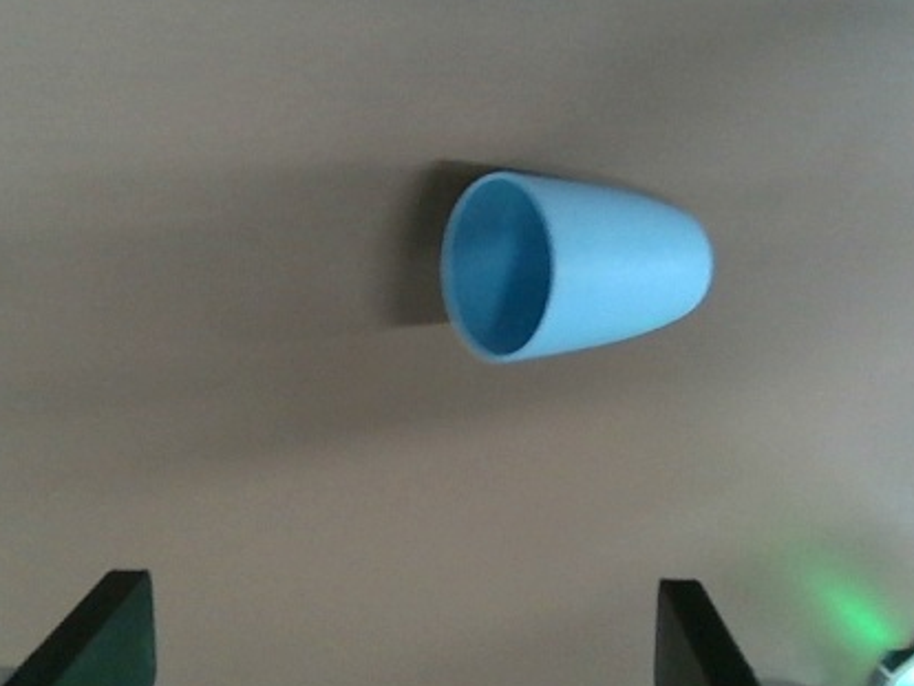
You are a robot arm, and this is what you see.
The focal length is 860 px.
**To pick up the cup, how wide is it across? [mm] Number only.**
69

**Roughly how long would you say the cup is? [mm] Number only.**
121

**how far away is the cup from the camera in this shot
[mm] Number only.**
323

